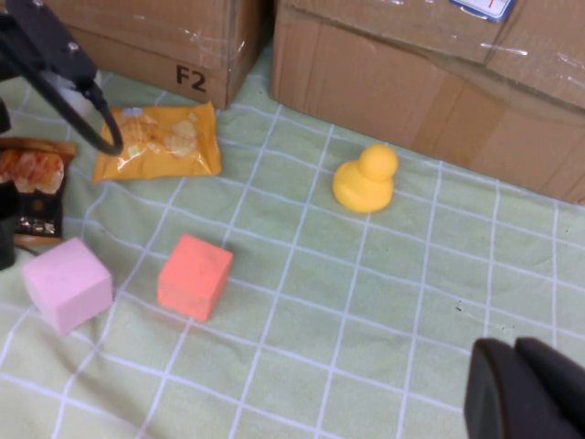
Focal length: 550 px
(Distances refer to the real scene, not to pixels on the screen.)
The estimated distance from pixel (206, 188) to pixel (189, 212) is 2.5 centimetres.
The distance between the lens and pixel (376, 188) is 41.2 centimetres.
Relative to the camera, pixel (380, 386) sits at a depth of 35.2 centimetres.
From where the picture was taken, pixel (189, 212) is about 40.4 centimetres away.
The 3D distance between pixel (376, 188) and pixel (344, 136) comes to 7.7 centimetres.
In this image, the depth of pixel (281, 394) is roughly 34.0 centimetres.
As far as I can tell, pixel (344, 136) is 46.9 centimetres from the camera.
In this image, the depth of pixel (313, 35) is roughly 41.0 centimetres.
